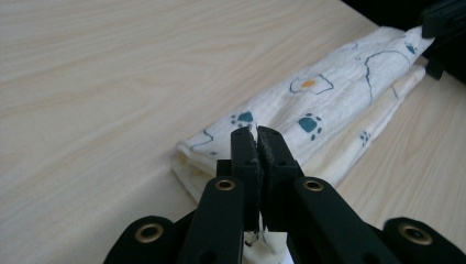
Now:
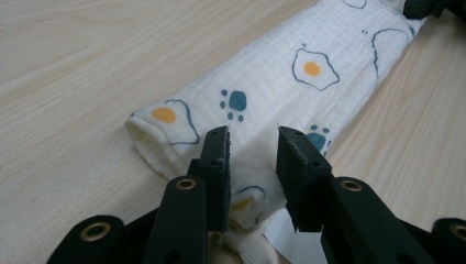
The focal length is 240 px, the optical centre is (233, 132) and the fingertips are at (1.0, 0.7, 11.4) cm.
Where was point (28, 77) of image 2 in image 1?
[103, 129]
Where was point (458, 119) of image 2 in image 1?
[459, 177]
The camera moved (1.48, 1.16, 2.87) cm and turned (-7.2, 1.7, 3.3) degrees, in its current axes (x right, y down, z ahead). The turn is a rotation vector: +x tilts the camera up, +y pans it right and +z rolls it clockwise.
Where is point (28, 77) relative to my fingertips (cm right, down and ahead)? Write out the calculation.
In image 1: (103, 129)
Lens distortion: small
With the camera's turn undone = (103, 129) rotated by (7.2, -1.7, -3.3) degrees = (92, 106)
Disparity in x = 92 - 28 = 64 px
Pixels from centre = 92 - 233 = -141 px
Depth = (focal length * move right - pixels from centre * move ahead) / disparity = (240 * 1.48 - (-141) * 2.87) / 64 = (355.2 - (-404.67)) / 64 = 759.87 / 64 = 11.9 cm
Right of the camera = (x - centre x) * depth / focal length = (28 - 233) * 11.9 / 240 = -10.2 cm
Down from the camera = (y - centre y) * depth / focal length = (77 - 132) * 11.9 / 240 = -2.7 cm
Offset = (right, down, depth) - fingertips = (-10.2, -2.7, 11.9) - (1.0, 0.7, 11.4) = (-11.2, -3.4, 0.5) cm
Between the fingers? no
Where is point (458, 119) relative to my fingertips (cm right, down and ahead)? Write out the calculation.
In image 1: (459, 177)
Lens distortion: small
With the camera's turn undone = (459, 177) rotated by (7.2, -1.7, -3.3) degrees = (445, 133)
Disparity in y = 133 - 119 = 14 px
Pixels from centre = 133 - 132 = 1 px
Depth = (focal length * move down - pixels from centre * move ahead) / disparity = (240 * 1.16 - 1 * 2.87) / 14 = (278.4 - 2.87) / 14 = 275.53 / 14 = 19.7 cm
Right of the camera ~ 18.8 cm
Down from the camera ~ -1.1 cm
Offset = (right, down, depth) - fingertips = (18.8, -1.1, 19.7) - (1.0, 0.7, 11.4) = (17.8, -1.8, 8.3) cm
Between the fingers? no
